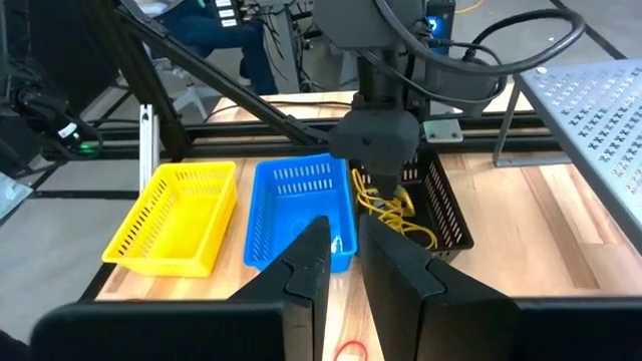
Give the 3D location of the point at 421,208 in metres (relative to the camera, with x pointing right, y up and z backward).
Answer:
(0.128, -0.038, -0.410)

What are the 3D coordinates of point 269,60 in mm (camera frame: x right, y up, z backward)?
(-247, 576, -1609)

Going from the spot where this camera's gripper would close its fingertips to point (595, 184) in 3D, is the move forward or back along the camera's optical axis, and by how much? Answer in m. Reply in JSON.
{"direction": "forward", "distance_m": 0.129}

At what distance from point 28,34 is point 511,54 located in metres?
2.610

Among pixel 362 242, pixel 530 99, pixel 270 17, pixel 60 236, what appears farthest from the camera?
pixel 60 236

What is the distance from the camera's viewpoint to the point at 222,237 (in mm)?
407

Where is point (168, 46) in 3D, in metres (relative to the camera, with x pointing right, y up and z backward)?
(-0.191, 0.165, -0.410)

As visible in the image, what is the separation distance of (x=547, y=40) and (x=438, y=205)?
2689mm

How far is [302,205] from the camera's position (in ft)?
1.445

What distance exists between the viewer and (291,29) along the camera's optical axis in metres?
1.469

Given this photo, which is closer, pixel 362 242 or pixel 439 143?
pixel 362 242

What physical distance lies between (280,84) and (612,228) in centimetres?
153.4

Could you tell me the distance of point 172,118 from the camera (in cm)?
49.6

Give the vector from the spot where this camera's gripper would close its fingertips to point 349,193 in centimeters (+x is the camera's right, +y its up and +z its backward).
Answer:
(2.3, 0.1, -25.6)

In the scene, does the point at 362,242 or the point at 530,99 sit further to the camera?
the point at 530,99

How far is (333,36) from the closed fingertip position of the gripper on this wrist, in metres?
0.126

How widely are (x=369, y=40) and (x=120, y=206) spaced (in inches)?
75.95

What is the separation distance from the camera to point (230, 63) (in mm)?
2258

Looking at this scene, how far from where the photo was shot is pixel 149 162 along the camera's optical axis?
0.478 meters

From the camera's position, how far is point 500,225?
1.234 ft

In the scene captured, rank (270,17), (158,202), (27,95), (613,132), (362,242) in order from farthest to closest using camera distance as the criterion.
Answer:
(270,17) → (27,95) → (158,202) → (613,132) → (362,242)

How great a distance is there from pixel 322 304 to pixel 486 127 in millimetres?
485

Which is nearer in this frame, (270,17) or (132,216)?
(132,216)

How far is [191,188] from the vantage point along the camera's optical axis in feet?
1.522

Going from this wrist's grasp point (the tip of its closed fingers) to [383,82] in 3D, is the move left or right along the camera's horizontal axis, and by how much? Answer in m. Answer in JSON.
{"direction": "right", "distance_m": 0.040}

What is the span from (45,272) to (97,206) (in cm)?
40.4

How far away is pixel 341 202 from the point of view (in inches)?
16.15
